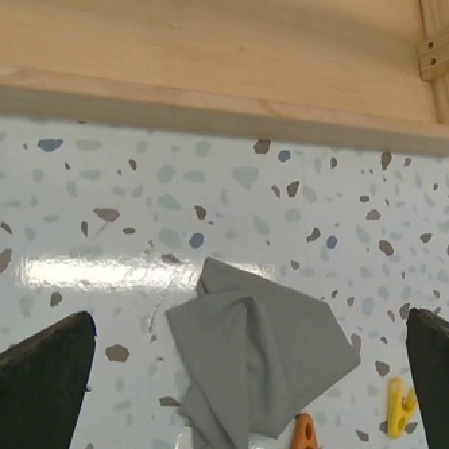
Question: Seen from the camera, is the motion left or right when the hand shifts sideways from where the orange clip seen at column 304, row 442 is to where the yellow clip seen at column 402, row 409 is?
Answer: Right

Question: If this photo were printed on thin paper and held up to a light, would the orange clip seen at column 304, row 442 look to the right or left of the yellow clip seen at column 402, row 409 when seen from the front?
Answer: Left

